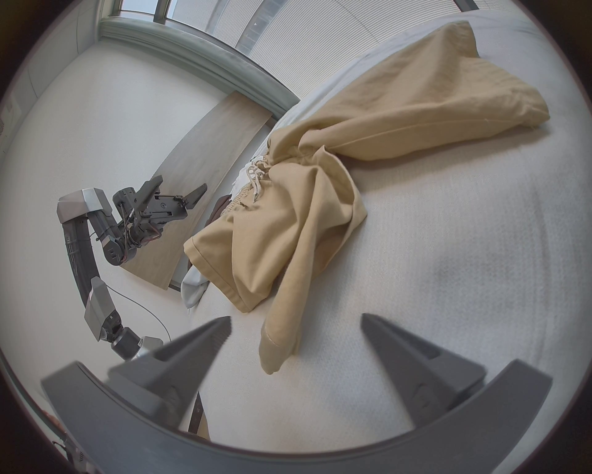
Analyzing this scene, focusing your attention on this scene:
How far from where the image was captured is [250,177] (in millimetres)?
341

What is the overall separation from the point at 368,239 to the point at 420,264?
0.038 metres

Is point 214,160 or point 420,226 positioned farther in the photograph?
point 214,160

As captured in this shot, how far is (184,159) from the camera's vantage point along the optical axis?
80.8 cm

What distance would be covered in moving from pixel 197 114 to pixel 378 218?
1.422m

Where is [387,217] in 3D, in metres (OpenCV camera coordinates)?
(0.059, -0.013, 0.093)

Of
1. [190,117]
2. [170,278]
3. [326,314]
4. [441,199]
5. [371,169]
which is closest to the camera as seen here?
[441,199]

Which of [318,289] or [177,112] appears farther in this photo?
[177,112]

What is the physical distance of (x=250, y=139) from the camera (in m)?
1.032

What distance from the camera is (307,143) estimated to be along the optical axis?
0.463ft

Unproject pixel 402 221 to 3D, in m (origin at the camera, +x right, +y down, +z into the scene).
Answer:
(0.063, -0.009, 0.083)

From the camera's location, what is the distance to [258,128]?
1067 mm

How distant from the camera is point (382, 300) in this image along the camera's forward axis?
7.3 centimetres

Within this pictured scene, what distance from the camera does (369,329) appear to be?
0.224ft

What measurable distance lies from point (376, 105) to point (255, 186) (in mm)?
277

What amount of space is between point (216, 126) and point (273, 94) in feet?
1.604

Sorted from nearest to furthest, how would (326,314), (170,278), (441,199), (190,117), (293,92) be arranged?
(441,199) → (326,314) → (170,278) → (190,117) → (293,92)

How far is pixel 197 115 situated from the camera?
0.880 metres

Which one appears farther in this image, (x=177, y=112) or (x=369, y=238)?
(x=177, y=112)

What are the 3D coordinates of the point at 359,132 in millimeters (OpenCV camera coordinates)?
(48, -78, 101)

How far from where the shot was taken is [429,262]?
0.062 m

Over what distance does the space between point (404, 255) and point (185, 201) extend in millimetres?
357

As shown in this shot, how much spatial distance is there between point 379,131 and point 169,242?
1026 millimetres
